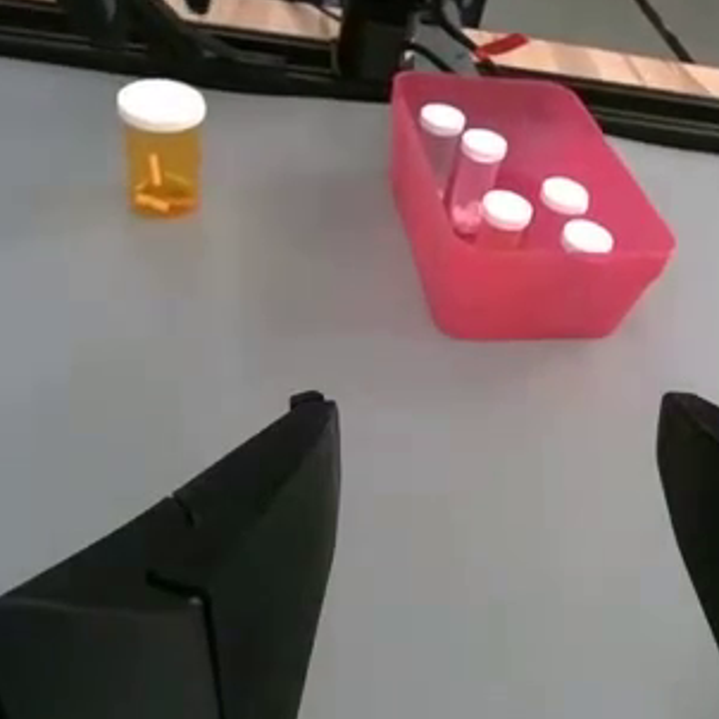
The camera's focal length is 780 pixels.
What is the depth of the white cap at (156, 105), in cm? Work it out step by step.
Physical size ≈ 4.5 cm
Edge pixels: (117, 105), (205, 105)
Apparent size = 205 - 117 = 88 px
Distance from the camera = focal length · physical size / apparent size = 780 · 4.5 / 88 = 39.9 cm
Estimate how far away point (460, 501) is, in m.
0.341
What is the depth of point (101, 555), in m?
0.066
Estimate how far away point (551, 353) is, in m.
0.422
